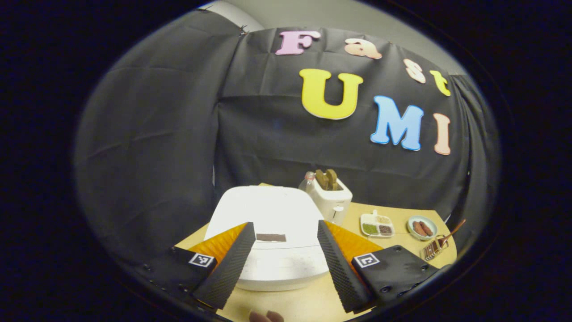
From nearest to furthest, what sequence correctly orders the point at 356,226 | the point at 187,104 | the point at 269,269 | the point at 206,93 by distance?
the point at 269,269 → the point at 356,226 → the point at 187,104 → the point at 206,93

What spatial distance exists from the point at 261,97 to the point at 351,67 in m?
0.598

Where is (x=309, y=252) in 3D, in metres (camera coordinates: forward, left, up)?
(0.202, -0.039, -0.175)

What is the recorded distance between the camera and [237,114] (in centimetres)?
81.4

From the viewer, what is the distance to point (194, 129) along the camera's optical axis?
26.64 inches

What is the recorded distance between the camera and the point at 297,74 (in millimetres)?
674

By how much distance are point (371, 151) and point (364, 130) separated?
0.139m

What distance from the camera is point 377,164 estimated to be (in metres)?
0.703

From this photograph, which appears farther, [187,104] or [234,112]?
[234,112]

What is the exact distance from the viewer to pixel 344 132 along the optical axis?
27.90 inches

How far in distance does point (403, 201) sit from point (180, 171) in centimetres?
138.8

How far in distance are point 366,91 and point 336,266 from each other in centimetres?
88.0

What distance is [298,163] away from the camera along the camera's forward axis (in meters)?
0.807

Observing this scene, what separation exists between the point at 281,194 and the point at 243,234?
317 millimetres

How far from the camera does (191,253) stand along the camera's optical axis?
0.062 meters

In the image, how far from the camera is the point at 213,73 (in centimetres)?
66.1

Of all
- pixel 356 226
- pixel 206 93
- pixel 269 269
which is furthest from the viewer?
pixel 206 93

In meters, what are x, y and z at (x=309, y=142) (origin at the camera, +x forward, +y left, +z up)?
(0.762, -0.125, 0.132)

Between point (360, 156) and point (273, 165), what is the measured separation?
0.506m

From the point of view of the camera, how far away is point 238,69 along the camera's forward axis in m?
0.736

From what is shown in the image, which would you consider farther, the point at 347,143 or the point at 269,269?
the point at 347,143

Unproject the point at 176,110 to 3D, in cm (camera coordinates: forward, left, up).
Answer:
(52.5, 57.4, 31.9)

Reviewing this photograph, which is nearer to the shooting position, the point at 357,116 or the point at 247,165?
the point at 357,116
